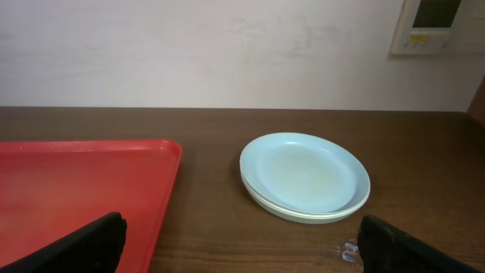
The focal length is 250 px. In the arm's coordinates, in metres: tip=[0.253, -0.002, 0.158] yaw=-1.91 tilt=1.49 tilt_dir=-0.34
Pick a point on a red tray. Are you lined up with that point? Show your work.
Red tray: pixel (71, 181)
Going straight down, the gripper lands: below the image
Offset right in the image: about -0.260 m
Offset up in the image: about 0.225 m
Image right, in the arm's axes = (cos(yaw), sin(yaw)) = (cos(-1.91), sin(-1.91)) = (-0.333, -0.943)
Image up, in the arm's axes = (-sin(yaw), cos(yaw)) = (0.943, -0.333)
Move = offset right * image right + offset up * image up = -0.260 * (-0.333, -0.943) + 0.225 * (0.943, -0.333) = (0.299, 0.170) m
Goal = tip + move = (0.253, -0.002) + (0.299, 0.170) = (0.552, 0.168) m
Length of the move = sqrt(0.299^2 + 0.170^2) = 0.344 m
Lined up (within 0.02 m)? 0.344 >= 0.02, so no
